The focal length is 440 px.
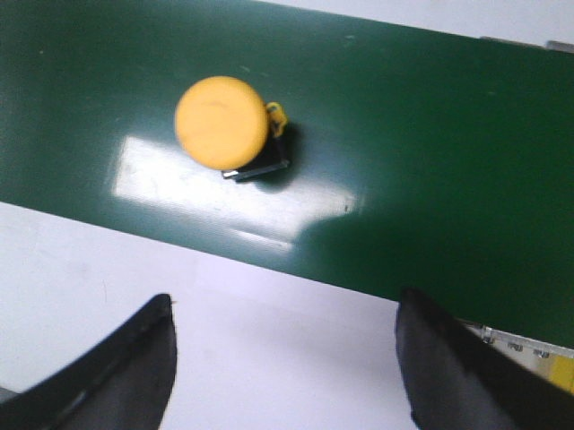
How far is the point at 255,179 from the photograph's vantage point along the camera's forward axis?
0.820 ft

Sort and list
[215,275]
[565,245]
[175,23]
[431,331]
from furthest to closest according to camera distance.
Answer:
[215,275], [175,23], [565,245], [431,331]

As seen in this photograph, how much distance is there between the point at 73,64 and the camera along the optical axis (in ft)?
0.866

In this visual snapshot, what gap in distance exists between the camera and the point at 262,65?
251 millimetres

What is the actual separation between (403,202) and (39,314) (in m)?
0.281

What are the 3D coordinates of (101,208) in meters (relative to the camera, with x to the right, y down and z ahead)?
(-0.107, 0.002, 0.260)

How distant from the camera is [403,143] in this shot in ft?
0.792

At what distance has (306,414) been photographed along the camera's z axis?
312 millimetres

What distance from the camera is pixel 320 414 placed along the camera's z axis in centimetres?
31.1

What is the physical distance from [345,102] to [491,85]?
3.03 inches

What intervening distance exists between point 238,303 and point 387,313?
10.6 centimetres

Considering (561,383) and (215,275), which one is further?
(215,275)

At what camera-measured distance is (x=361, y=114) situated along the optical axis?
24.4cm

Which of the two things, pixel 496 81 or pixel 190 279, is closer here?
pixel 496 81

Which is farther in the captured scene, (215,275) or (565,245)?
(215,275)

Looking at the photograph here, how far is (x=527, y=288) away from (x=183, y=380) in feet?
0.773

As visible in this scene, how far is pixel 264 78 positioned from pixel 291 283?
0.478 feet

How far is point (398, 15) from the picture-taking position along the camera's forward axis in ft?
1.013

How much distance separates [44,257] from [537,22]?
0.389 metres

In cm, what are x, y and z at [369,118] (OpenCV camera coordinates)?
(4.7, -4.7, 24.4)

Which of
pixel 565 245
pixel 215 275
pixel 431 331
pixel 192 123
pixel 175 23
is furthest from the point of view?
pixel 215 275

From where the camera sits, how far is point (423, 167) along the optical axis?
240 millimetres

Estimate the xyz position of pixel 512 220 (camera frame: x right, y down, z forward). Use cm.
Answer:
(12.0, 0.9, 23.4)
